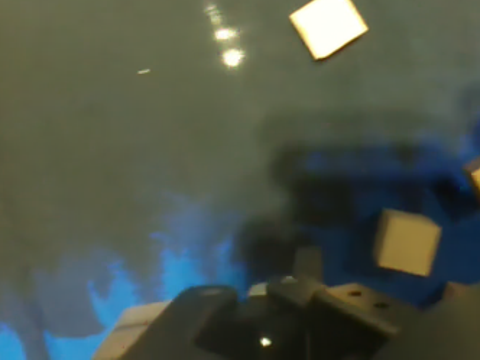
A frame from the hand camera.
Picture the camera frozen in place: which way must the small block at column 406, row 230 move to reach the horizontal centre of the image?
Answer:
left
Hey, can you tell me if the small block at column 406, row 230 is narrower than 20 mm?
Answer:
nope
